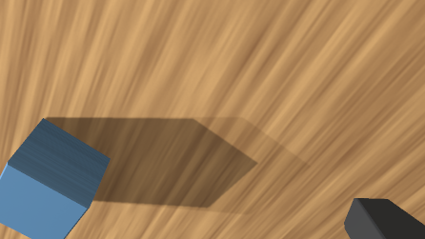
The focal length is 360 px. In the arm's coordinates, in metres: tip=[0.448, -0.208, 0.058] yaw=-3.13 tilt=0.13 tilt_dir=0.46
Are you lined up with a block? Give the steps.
Block: at (47, 185)
Going straight down, the gripper lands at: (189, 71)
Offset right in the image ≈ -0.055 m
Offset up in the image ≈ -0.038 m
Image right, in the arm's axes = (cos(yaw), sin(yaw)) = (cos(-3.13), sin(-3.13)) = (-1.000, -0.012)
Image up, in the arm's axes = (-sin(yaw), cos(yaw)) = (0.012, -1.000)
Move = offset right × image right + offset up × image up = -0.055 × (-1.000, -0.012) + (-0.038) × (0.012, -1.000) = (0.055, 0.039) m
Goal = tip + move = (0.448, -0.208) + (0.055, 0.039) = (0.503, -0.169) m
Length of the move = √(0.055² + 0.039²) = 0.067 m
Lined up (within 0.02 m)? 0.067 ≥ 0.02, so no
